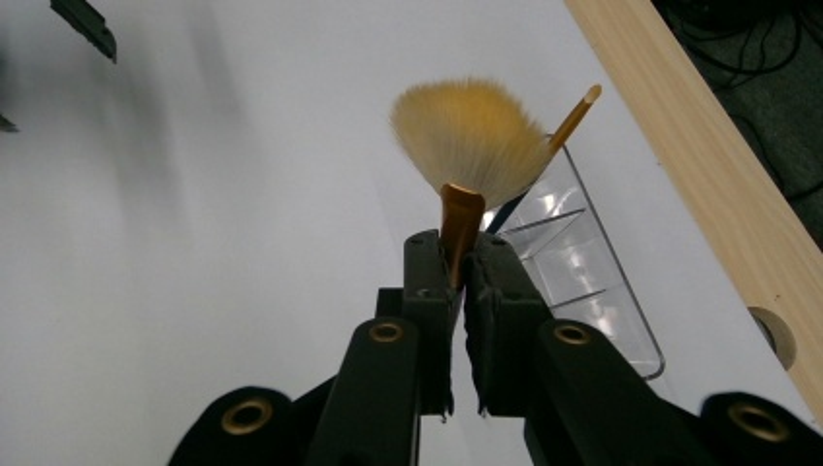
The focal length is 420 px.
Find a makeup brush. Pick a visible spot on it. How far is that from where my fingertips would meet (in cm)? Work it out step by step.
Where the fingertips would meet: pixel (444, 265), depth ≈ 11.2 cm
Makeup brush: pixel (470, 138), depth ≈ 9.6 cm
Forward = object depth - fingertip depth = 9.6 - 11.2 = -1.6 cm
Right of the fingertips ≈ 0.5 cm
Down from the fingertips ≈ -3.0 cm
Distance = sqrt(forward^2 + right^2 + down^2) = sqrt((-1.6)^2 + 0.5^2 + (-3.0)^2) = 3.4 cm
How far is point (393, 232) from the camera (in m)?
0.310
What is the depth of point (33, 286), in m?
0.294
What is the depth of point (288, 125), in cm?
33.5
